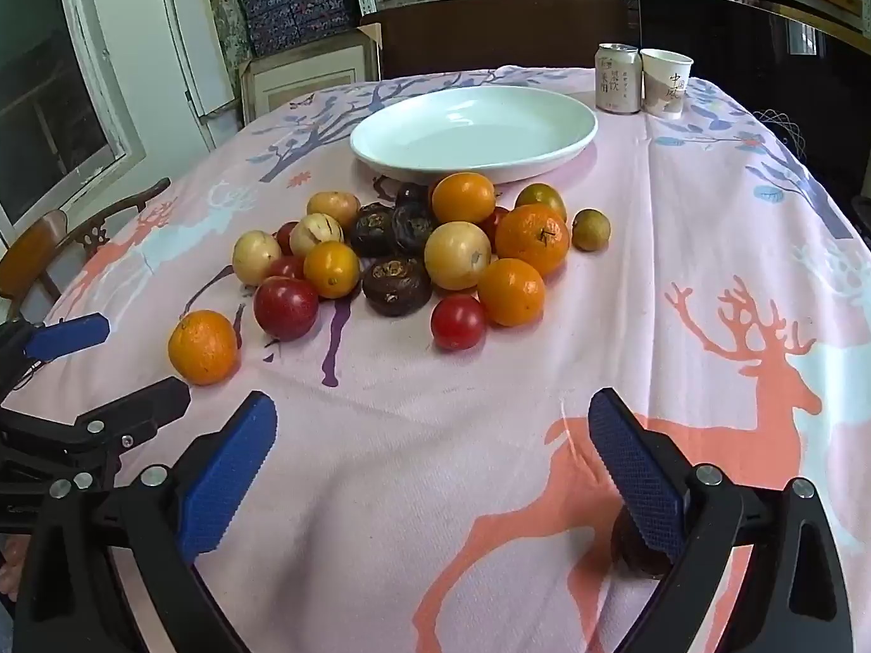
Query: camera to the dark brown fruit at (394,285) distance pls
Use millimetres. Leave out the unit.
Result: 228
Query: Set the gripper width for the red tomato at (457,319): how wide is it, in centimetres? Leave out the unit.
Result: 2.9
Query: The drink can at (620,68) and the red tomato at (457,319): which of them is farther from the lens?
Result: drink can
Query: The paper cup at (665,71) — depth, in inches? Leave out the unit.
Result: 14.4
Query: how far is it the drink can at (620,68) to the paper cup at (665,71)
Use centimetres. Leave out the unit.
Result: 6.0
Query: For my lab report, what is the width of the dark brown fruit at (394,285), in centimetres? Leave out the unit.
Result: 3.8
